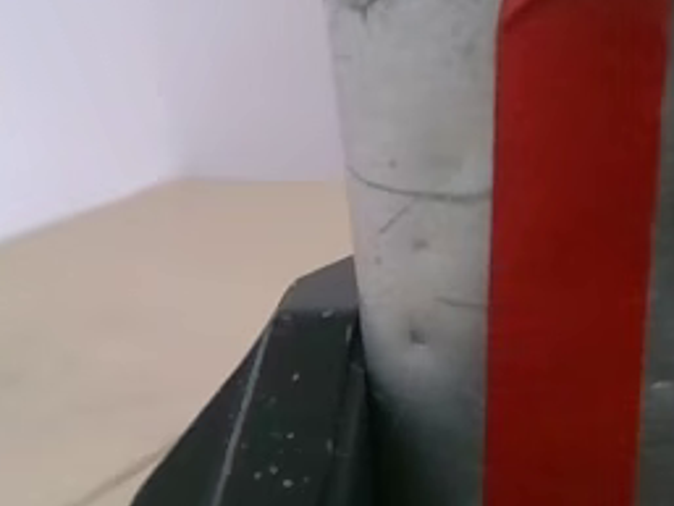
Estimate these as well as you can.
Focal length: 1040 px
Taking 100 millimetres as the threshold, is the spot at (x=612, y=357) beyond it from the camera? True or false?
False.
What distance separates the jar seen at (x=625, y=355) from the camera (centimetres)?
5.9 centimetres.
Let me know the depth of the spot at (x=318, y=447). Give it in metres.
0.067 metres.
